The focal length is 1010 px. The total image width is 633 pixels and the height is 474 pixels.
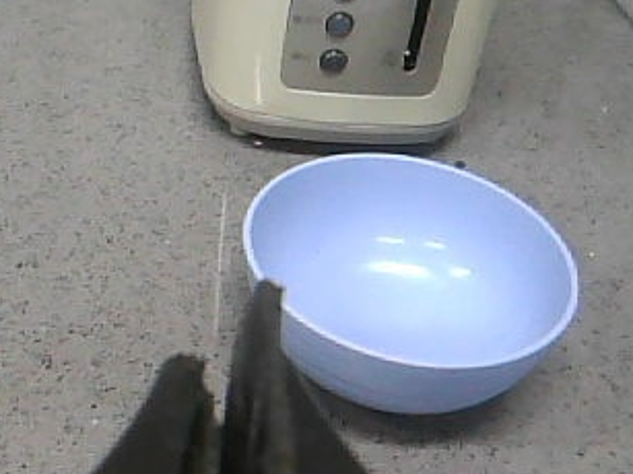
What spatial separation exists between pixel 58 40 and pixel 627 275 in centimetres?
35.9

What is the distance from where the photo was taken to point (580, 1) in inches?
30.41

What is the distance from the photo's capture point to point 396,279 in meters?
0.47

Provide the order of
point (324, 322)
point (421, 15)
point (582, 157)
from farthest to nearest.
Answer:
point (582, 157), point (421, 15), point (324, 322)

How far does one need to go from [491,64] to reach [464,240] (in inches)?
9.51

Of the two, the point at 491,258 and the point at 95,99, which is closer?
the point at 491,258

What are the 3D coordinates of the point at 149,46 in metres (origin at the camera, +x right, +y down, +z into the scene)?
(-0.105, -0.120, 0.629)

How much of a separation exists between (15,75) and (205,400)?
50.4 cm

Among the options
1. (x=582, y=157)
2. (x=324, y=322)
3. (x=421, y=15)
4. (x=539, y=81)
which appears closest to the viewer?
(x=324, y=322)

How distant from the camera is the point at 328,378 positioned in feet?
1.25

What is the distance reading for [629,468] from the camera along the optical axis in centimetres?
41.2

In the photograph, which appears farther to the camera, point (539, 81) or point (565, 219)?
point (539, 81)

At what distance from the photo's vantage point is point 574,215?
0.55 m

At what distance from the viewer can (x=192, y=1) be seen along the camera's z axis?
0.62m

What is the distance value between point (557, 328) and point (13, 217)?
0.839ft

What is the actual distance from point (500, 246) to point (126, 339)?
6.58 inches

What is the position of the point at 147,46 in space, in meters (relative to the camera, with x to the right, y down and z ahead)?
(-0.107, -0.120, 0.629)

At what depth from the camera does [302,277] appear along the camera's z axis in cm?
44.9

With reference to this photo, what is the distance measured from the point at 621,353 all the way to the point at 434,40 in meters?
0.17

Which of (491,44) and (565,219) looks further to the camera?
(491,44)

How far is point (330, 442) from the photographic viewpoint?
101mm

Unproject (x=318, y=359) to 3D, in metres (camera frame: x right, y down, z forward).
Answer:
(0.001, 0.045, 0.375)

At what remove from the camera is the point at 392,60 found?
51.7 centimetres
